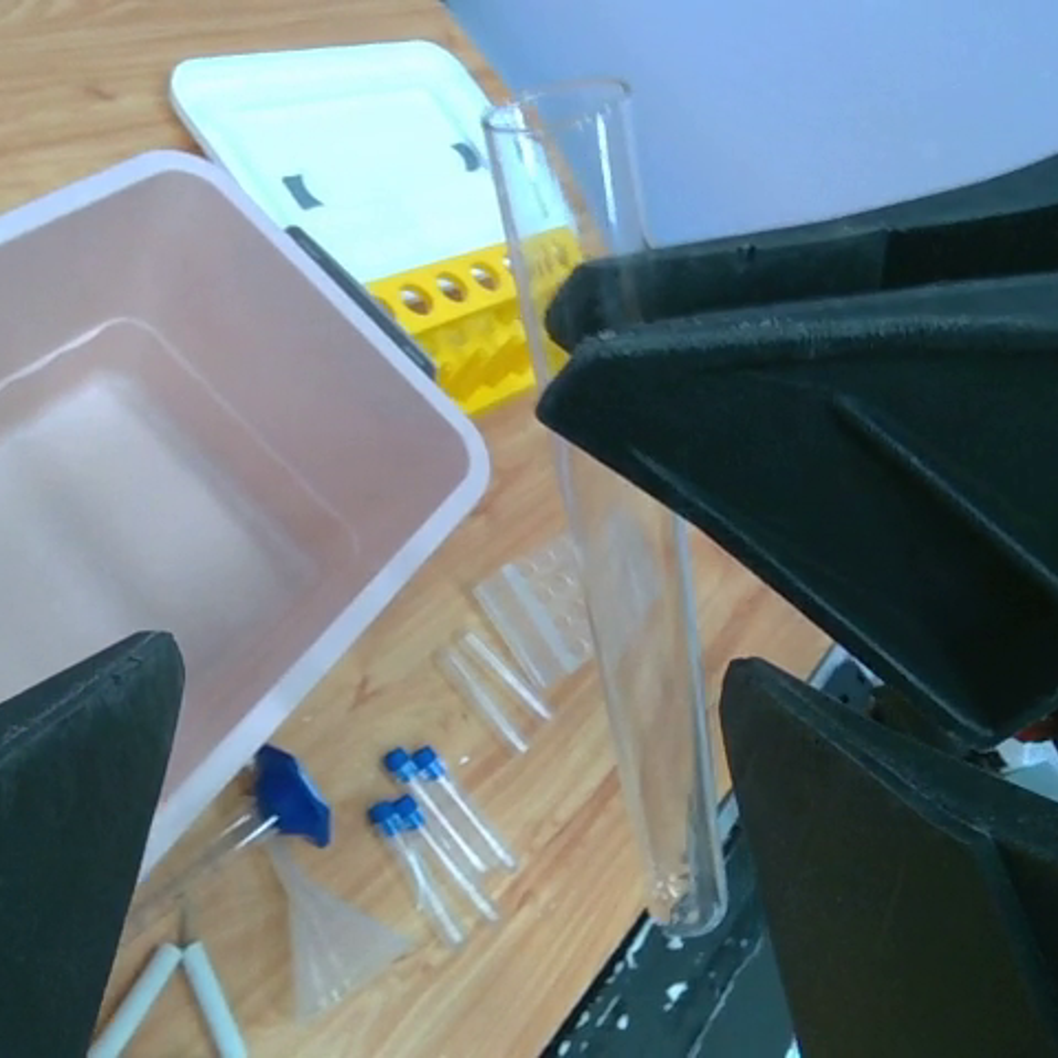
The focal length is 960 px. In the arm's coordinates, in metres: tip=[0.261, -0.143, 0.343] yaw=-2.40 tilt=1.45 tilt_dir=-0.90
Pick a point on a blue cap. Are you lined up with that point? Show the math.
Blue cap: pixel (292, 803)
Going straight down, the gripper lands at: (69, 942)
Error right in the picture ≈ 0.080 m
Error up in the picture ≈ 0.064 m
Picture right, in the arm's axes = (cos(yaw), sin(yaw)) = (cos(-2.40), sin(-2.40)) = (-0.737, -0.675)
Picture up, in the arm's axes = (-sin(yaw), cos(yaw)) = (0.675, -0.737)
Move = error right · picture right + error up · picture up = 0.080 · (-0.737, -0.675) + 0.064 · (0.675, -0.737) = (-0.016, -0.101) m
New position = tip + move = (0.261, -0.143) + (-0.016, -0.101) = (0.245, -0.244) m
Distance to move = √((-0.016)² + (-0.101)²) = 0.102 m
Lined up (within 0.02 m)? 0.102 ≥ 0.02, so no
